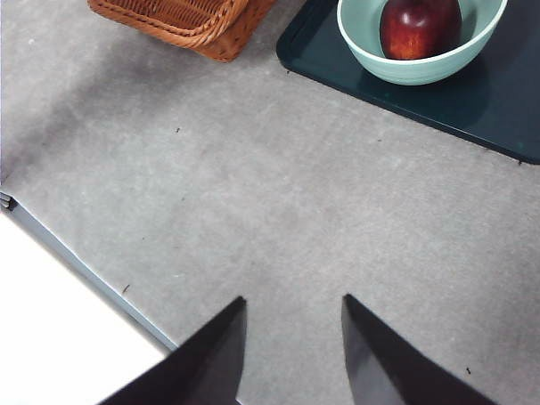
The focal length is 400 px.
Judging by the photo, is the basket at column 215, row 28 left of the gripper fingertips or right of them?
Answer:
left
So in this frame, is the gripper off to the right or the left of the bowl at column 357, row 15?
Answer:
left
In terms of the image's left and right, which way does the tray at column 505, row 102 go to reach the bowl at column 357, row 15?
Answer:
left
In the image, does the bowl at column 357, row 15 appear up or down from the tray at column 505, row 102?
Answer:
up
